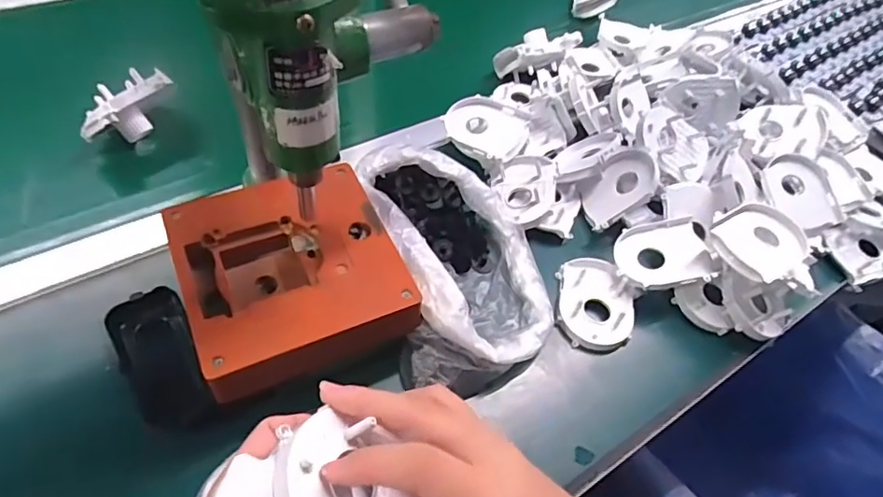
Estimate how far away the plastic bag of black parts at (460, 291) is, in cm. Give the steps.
Edges: (426, 148), (488, 381)
Real size ≈ 20.9 cm
Size in pixels = √((488 − 426)² + (381 − 148)²) = 241 px
Focal length ≈ 550 px
Depth = focal length × real size / size in pixels = 550 × 20.9 / 241 = 47.7 cm
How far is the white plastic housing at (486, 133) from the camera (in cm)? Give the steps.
Edges: (445, 127), (529, 127)
Real size ≈ 8.9 cm
Size in pixels = 529 − 445 = 84 px
Depth = focal length × real size / size in pixels = 550 × 8.9 / 84 = 58.3 cm
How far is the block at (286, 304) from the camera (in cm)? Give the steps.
Edges: (185, 310), (395, 246)
Real size ≈ 16.5 cm
Size in pixels = √((395 − 185)² + (310 − 246)²) = 220 px
Depth = focal length × real size / size in pixels = 550 × 16.5 / 220 = 41.2 cm
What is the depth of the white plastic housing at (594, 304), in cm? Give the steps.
Edges: (599, 258), (599, 351)
Real size ≈ 8.2 cm
Size in pixels = 351 − 258 = 93 px
Depth = focal length × real size / size in pixels = 550 × 8.2 / 93 = 48.5 cm
